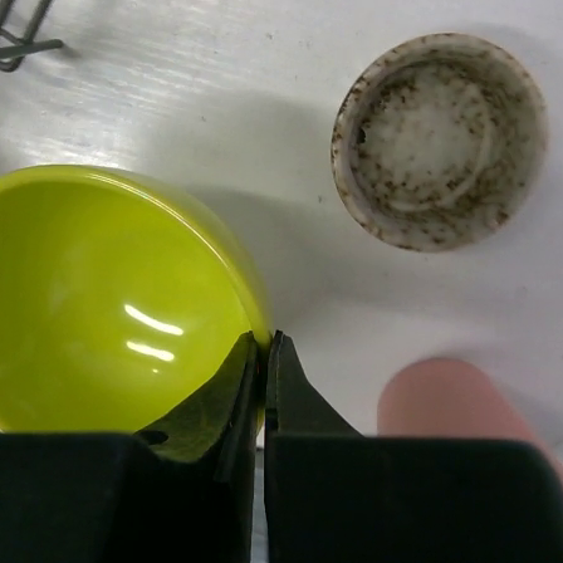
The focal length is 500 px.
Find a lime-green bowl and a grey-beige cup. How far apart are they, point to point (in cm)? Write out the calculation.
Lime-green bowl: pixel (86, 302), depth ≈ 18.5 cm
Grey-beige cup: pixel (440, 138), depth ≈ 19.6 cm
Gap in the image plane ≈ 15.1 cm
Depth gap = 19.6 - 18.5 = 1.1 cm
Total distance = √(gap in the image plane² + depth gap²) = √(15.1² + 1.1²) = 15.1 cm
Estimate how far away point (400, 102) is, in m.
0.19
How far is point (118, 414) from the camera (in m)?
0.19
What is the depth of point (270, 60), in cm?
19.7
